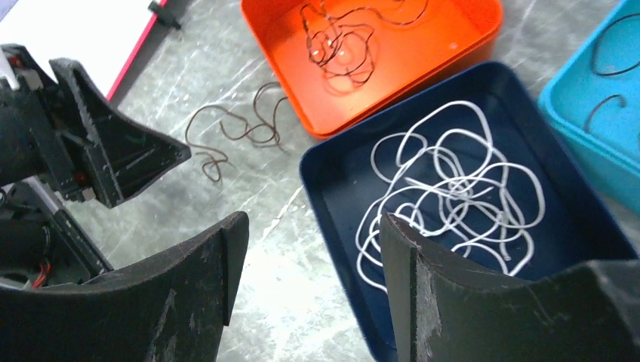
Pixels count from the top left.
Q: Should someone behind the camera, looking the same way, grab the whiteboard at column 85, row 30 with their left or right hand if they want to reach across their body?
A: right
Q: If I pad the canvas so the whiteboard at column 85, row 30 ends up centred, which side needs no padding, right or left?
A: right
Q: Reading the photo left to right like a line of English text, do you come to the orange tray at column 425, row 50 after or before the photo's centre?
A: after
